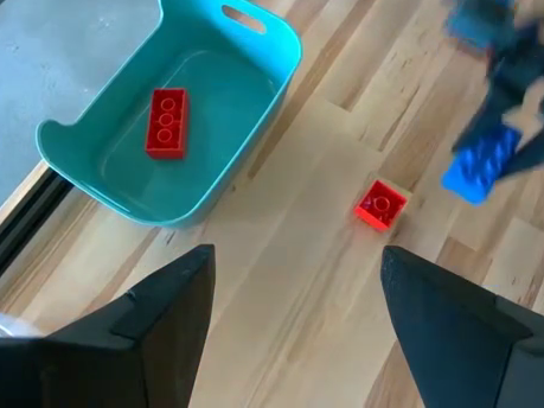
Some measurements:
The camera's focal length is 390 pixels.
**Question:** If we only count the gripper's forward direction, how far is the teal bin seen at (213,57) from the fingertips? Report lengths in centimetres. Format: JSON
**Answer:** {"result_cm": 32.1}

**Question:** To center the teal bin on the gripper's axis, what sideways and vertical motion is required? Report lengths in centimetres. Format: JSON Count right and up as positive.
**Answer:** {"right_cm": -6.9, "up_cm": 5.7}

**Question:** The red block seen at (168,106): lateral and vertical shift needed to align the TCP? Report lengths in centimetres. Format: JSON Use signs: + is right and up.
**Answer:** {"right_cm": -10.8, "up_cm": 1.3}

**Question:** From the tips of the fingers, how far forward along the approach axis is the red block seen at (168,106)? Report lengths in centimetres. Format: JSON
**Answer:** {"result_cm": 27.5}

